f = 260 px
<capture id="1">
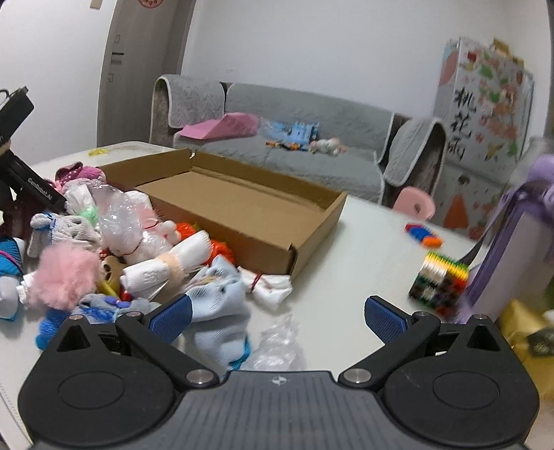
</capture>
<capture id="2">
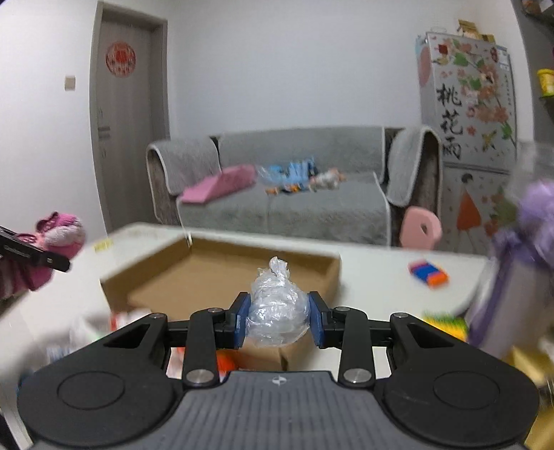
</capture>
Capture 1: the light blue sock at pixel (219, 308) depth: 5.7 inches
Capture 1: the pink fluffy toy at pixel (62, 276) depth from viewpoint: 5.1 inches
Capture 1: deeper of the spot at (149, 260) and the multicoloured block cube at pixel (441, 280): the multicoloured block cube at pixel (441, 280)
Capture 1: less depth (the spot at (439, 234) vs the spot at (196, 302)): the spot at (196, 302)
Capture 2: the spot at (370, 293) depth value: 15.4 inches
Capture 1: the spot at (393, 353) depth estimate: 2.5 inches
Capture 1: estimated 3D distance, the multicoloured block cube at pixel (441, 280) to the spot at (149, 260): 10.4 inches
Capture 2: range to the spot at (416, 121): 59.7 inches
